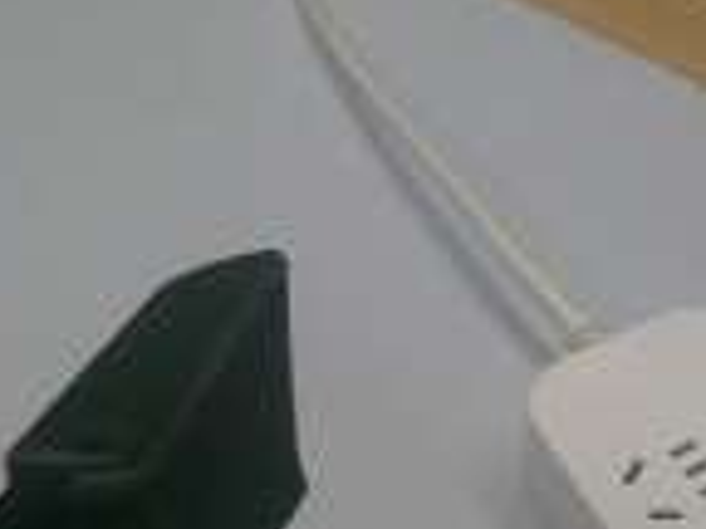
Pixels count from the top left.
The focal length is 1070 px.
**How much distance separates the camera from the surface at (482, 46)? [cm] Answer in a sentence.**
Measured from the camera, the surface at (482, 46) is 42.2 cm away.

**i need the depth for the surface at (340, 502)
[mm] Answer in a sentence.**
Measured from the camera, the surface at (340, 502) is 288 mm away.

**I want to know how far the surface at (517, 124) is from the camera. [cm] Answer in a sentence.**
The depth of the surface at (517, 124) is 38.7 cm.

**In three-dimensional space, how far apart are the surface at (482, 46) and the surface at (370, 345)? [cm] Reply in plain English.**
Straight-line distance, the surface at (482, 46) to the surface at (370, 345): 15.5 cm.

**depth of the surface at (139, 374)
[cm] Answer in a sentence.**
The surface at (139, 374) lies at roughly 8.2 cm from the camera.

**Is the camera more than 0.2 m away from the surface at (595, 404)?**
Yes.

